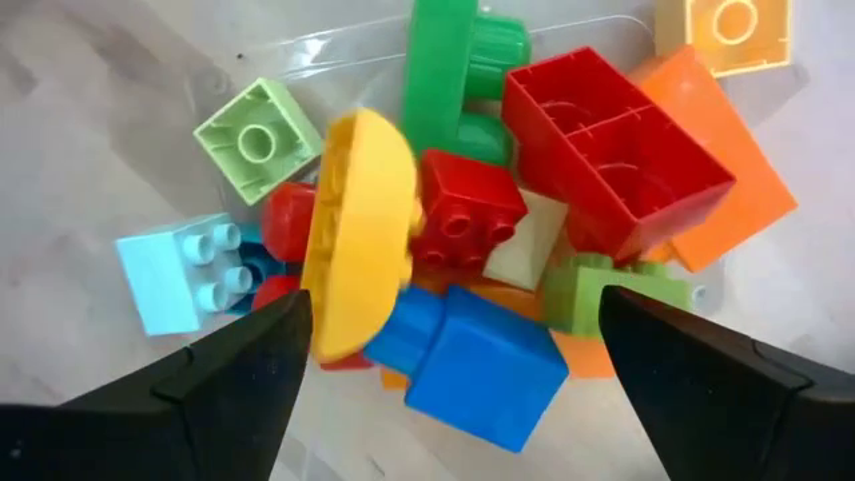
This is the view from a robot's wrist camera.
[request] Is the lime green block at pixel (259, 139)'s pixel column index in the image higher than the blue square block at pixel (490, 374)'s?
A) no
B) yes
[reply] A
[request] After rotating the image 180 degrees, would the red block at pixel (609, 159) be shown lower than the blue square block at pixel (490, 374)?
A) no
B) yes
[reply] B
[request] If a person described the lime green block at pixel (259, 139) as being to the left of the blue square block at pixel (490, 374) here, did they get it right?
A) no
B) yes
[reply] B
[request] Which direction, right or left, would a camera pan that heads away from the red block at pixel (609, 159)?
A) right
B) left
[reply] B
